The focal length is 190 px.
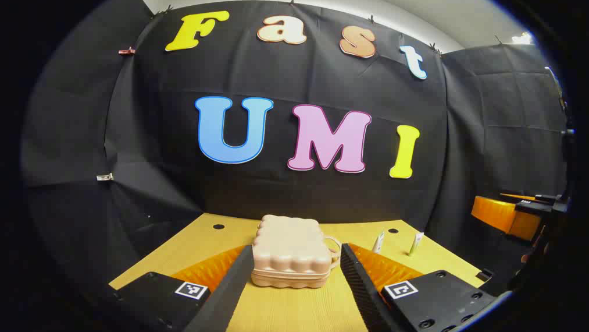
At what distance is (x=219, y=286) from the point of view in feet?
0.27

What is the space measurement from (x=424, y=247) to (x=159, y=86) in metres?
1.52

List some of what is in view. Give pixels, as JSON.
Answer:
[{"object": "light wooden table", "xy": [298, 315]}]

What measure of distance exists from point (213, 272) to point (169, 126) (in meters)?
0.83

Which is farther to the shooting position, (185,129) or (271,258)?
(185,129)

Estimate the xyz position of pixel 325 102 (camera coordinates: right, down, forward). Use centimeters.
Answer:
(13.4, -30.8, 74.4)

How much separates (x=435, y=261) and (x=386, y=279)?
764mm

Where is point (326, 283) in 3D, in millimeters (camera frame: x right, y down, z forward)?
(96, 412, 460)

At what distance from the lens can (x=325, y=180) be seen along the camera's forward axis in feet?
2.72

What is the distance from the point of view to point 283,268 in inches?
16.09

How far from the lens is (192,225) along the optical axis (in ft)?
2.37

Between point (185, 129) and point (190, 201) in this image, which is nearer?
point (185, 129)

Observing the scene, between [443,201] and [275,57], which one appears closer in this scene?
[275,57]

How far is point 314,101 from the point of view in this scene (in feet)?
2.43

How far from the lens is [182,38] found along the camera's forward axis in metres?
0.60

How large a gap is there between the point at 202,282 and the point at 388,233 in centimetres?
95.6

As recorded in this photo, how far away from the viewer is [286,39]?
693mm

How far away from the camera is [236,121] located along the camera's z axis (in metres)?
0.72
